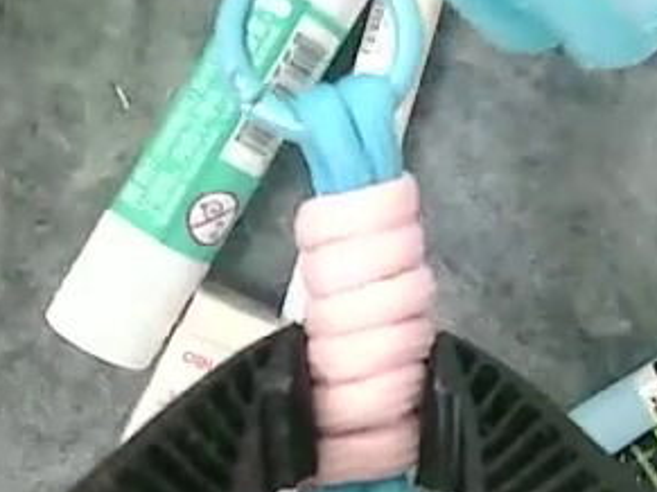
Relative to the camera, point (260, 441) sits at a depth of 115 mm.
The segment joining point (353, 310) and point (561, 118) has a length of 78 mm.
A string stretched from point (287, 111) to point (260, 441) would measure 43 mm.
